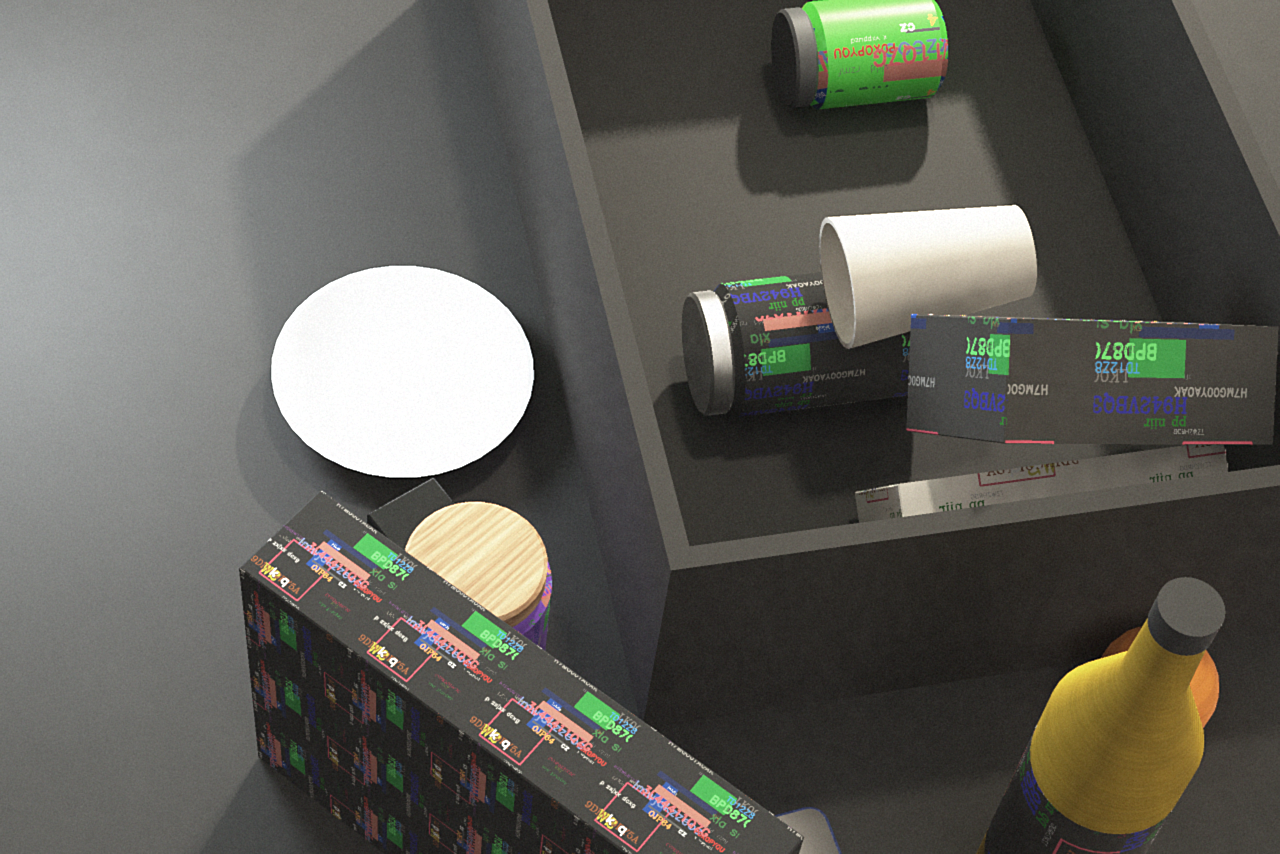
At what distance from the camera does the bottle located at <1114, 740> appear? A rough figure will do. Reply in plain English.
In this image, the depth of the bottle located at <1114, 740> is roughly 1.1m.

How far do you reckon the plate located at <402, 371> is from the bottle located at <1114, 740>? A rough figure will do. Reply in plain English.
Straight-line distance, the plate located at <402, 371> to the bottle located at <1114, 740>: 0.5m.

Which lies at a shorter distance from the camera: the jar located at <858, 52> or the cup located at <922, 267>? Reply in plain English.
Checking the jar located at <858, 52> against the cup located at <922, 267>, the one with less depth is the cup.

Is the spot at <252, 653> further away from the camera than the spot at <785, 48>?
no

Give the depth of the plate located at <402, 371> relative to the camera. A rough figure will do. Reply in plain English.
Judging by eye, the plate located at <402, 371> is 1.4m from the camera.

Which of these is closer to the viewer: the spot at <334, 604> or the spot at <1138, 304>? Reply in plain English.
Between the spot at <334, 604> and the spot at <1138, 304>, the one closer to the camera is the spot at <334, 604>.

